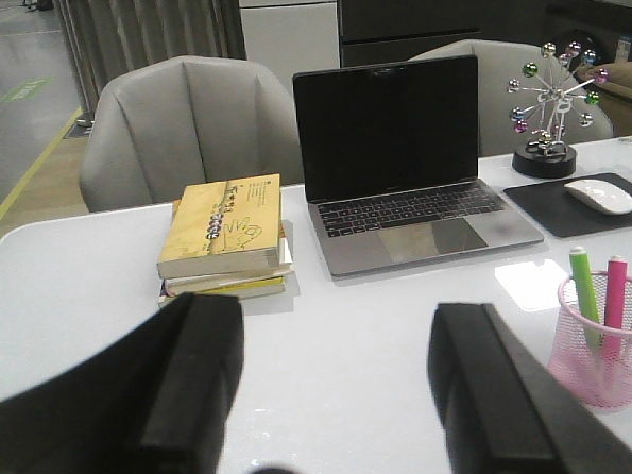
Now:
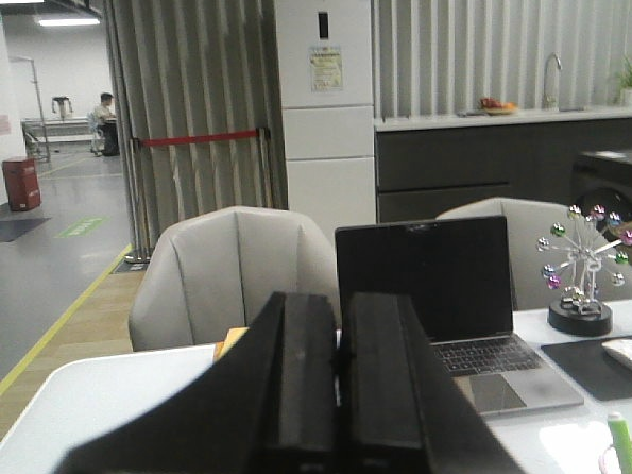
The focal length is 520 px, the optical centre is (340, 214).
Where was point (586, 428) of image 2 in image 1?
[541, 265]
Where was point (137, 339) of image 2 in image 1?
[91, 200]
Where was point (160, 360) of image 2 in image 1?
[117, 220]
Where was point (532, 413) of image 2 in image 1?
[493, 252]
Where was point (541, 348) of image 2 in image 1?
[504, 191]
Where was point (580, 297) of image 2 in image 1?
[546, 139]
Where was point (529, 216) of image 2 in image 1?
[501, 57]
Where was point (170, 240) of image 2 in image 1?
[113, 95]
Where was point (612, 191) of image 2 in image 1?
[584, 34]
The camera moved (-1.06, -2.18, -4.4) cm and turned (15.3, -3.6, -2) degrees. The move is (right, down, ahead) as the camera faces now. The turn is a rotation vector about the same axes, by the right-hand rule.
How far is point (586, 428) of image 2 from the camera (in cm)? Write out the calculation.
In image 1: (541, 265)
Lens distortion: small
With the camera's turn undone = (541, 265) rotated by (-15.3, 3.6, 2) degrees = (590, 425)
Parallax in x = 590 − 586 = 4 px, too small to triangulate
Depth ≈ 66.8 cm
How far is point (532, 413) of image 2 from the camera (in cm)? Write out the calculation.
In image 1: (493, 252)
Lens distortion: small
With the camera's turn undone = (493, 252) rotated by (-15.3, 3.6, 2) degrees = (536, 407)
Parallax in y = 407 − 413 = -6 px, too small to triangulate
Depth ≈ 69.9 cm
